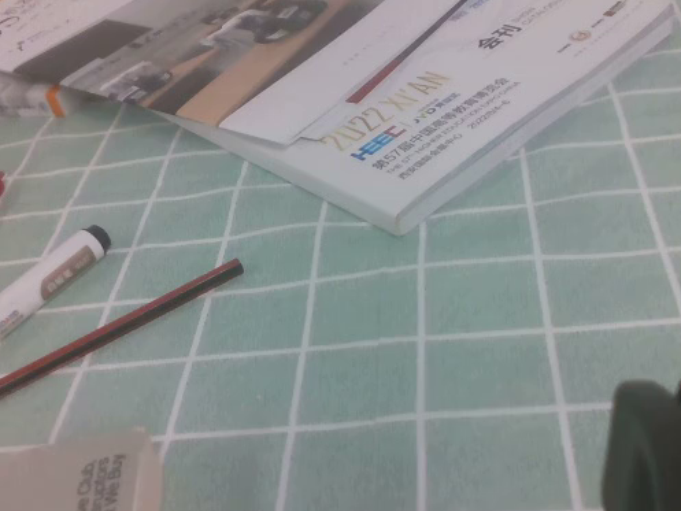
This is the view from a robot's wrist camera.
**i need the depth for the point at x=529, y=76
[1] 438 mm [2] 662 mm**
[1] 438 mm

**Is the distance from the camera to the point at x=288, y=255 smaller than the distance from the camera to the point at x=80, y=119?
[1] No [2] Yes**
[2] Yes

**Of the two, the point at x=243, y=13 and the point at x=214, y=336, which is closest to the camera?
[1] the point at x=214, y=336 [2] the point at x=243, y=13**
[1] the point at x=214, y=336

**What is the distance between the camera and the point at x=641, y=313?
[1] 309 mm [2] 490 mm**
[1] 309 mm

